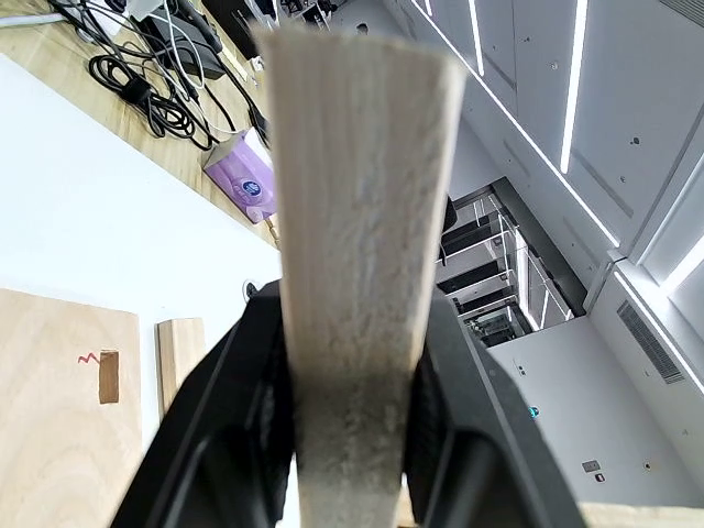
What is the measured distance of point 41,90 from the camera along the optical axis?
31.3 centimetres

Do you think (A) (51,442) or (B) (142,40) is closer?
(A) (51,442)

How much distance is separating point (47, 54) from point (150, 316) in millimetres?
305

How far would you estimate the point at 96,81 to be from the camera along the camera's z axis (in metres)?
0.39

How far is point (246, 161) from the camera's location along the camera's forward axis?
52.1cm

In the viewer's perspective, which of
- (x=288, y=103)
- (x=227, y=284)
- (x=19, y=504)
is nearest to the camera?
(x=288, y=103)

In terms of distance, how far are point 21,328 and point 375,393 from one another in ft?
0.80

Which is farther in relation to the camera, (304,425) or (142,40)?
(142,40)

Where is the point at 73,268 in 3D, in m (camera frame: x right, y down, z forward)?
(-0.224, -0.004, 0.269)

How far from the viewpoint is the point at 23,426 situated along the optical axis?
0.18 meters

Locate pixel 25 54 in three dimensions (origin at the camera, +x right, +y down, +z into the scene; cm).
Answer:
(-32.2, -21.7, 31.7)

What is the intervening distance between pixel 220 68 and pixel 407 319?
2.736ft

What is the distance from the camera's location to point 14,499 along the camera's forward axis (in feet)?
0.53

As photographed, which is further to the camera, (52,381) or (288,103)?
(52,381)

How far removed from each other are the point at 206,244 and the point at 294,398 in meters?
0.42

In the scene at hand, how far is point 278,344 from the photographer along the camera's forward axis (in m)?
0.06

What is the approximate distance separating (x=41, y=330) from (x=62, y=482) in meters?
0.09

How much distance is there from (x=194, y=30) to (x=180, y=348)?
648 mm

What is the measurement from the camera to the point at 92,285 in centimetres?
27.8

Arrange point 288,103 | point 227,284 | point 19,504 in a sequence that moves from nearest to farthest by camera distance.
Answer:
point 288,103 < point 19,504 < point 227,284

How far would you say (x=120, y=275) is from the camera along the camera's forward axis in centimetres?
30.4

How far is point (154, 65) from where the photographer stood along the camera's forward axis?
19.82 inches

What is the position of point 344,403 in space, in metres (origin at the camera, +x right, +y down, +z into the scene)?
(-0.001, 0.024, 0.061)
